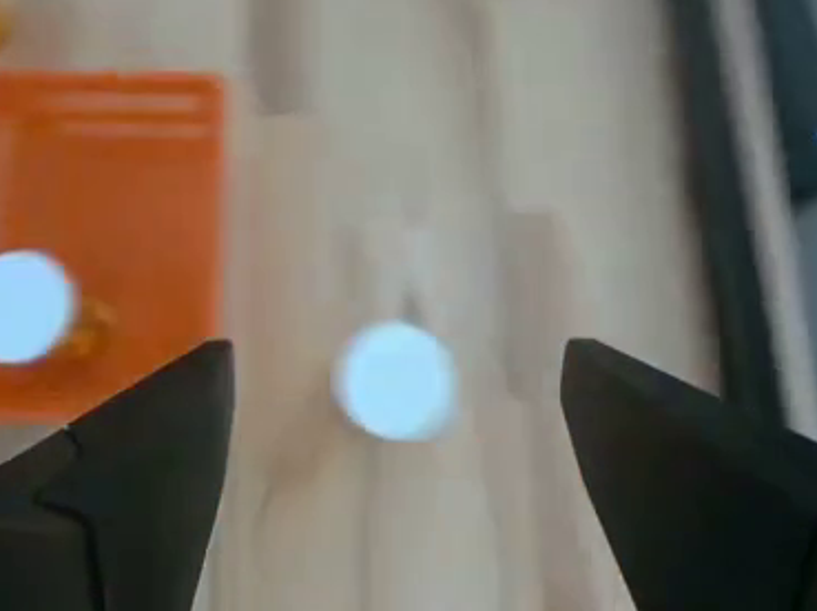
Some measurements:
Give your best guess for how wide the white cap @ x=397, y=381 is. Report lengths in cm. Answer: about 4.6 centimetres
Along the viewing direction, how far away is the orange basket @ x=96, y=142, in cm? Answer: about 36.5 centimetres
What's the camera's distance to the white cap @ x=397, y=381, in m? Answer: about 0.282 metres
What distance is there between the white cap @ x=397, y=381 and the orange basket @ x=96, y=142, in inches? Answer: about 7.8 inches
